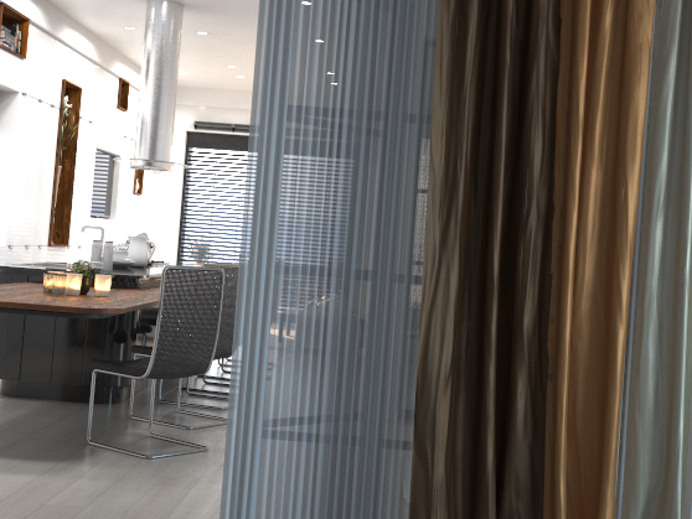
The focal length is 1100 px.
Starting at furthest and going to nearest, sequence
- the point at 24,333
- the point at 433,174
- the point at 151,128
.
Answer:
the point at 151,128, the point at 24,333, the point at 433,174

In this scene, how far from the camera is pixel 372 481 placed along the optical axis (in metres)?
3.23

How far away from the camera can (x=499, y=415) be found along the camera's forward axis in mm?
3181

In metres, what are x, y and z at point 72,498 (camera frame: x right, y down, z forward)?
(-1.19, 1.04, 4.87)

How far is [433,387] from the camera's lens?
3.06 meters

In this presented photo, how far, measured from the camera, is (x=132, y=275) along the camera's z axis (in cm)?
737

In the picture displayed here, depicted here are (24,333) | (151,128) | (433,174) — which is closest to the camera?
(433,174)

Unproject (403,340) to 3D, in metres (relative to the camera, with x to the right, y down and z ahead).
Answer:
(0.17, 0.23, 3.23)

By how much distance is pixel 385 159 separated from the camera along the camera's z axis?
128 inches

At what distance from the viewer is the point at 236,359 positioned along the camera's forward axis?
3282mm

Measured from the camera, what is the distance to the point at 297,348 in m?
3.27

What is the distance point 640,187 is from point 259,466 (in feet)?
4.53

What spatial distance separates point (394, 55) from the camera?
10.6 ft

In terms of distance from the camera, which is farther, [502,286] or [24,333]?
[24,333]

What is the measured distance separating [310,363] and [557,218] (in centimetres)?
83

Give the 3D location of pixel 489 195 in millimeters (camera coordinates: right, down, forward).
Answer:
(409, -184, 3128)

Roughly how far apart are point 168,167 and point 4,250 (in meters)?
1.68

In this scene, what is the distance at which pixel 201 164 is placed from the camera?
16515 millimetres

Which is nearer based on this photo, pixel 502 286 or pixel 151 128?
pixel 502 286

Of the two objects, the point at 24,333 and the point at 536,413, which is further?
the point at 24,333

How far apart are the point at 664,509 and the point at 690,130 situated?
3.54ft

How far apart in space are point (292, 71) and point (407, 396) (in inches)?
40.2

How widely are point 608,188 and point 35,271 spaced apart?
507 centimetres
